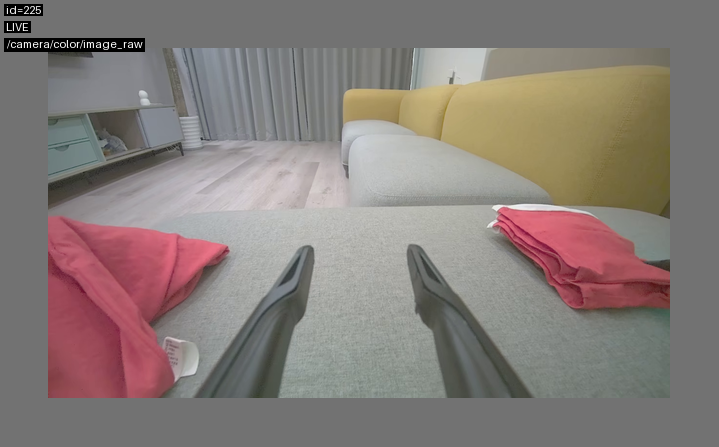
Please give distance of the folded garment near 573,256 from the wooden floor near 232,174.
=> The direct distance between the folded garment near 573,256 and the wooden floor near 232,174 works out to 2.12 m.
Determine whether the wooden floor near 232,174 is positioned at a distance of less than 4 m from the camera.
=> Yes.
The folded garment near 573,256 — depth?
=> The folded garment near 573,256 appears at a camera distance of 0.23 m.
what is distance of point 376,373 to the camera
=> Looking through the camera, point 376,373 is about 0.17 m away.
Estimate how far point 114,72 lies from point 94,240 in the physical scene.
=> Point 114,72 lies at a distance from point 94,240 of about 2.96 m.
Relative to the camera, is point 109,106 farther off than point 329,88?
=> No.
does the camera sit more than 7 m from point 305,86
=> No.
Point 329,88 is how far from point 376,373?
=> Going straight from point 376,373 to point 329,88 covers 3.64 m.
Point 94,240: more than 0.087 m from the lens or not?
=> Yes.
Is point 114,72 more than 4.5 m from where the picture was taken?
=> No.
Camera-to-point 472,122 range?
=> Point 472,122 has a depth from the camera of 1.19 m.
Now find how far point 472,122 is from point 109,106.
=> The distance separating point 109,106 and point 472,122 is roughly 2.86 m.
